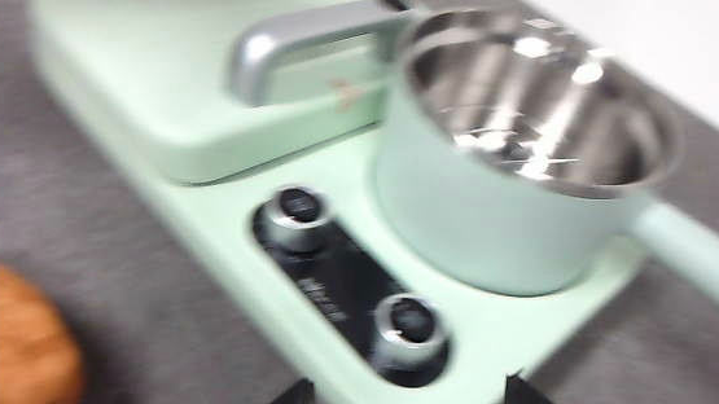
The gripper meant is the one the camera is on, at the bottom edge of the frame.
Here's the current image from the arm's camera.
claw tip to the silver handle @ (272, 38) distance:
24.3 cm
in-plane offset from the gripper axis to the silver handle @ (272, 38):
7.1 cm to the left / 6.8 cm up
